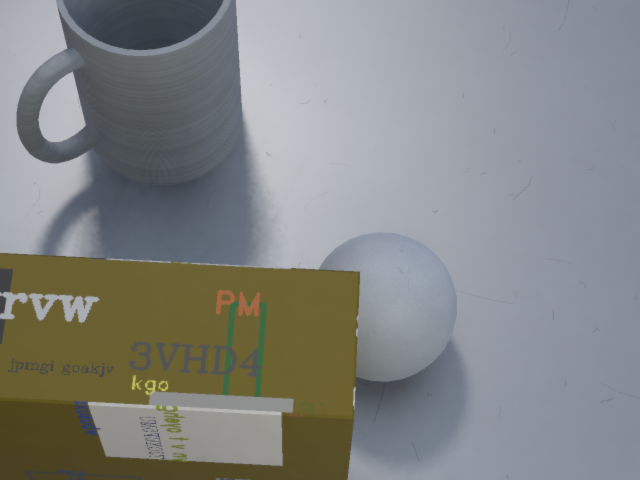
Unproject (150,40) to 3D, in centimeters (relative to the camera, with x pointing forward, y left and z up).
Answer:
(75.9, 8.5, 10.0)

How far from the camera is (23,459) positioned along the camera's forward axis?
52.8cm

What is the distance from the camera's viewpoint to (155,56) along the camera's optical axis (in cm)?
63.9

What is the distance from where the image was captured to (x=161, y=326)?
0.49m

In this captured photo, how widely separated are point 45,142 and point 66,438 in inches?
8.64

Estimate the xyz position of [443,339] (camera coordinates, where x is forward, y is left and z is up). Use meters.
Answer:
(0.661, -0.054, -0.044)

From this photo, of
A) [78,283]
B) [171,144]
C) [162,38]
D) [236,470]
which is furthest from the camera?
[162,38]

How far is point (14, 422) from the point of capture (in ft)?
1.62

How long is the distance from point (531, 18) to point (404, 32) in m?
0.07

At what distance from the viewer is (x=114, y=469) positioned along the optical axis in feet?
1.75

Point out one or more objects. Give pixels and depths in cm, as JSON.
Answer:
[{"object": "mug", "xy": [144, 92], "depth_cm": 66.3}]

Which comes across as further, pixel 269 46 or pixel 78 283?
pixel 269 46

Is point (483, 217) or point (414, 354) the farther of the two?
point (483, 217)

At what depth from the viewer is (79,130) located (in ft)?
2.47

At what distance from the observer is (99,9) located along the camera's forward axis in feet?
2.35

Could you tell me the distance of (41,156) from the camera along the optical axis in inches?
27.31

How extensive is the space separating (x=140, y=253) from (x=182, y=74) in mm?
106

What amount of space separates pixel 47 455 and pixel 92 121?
230mm
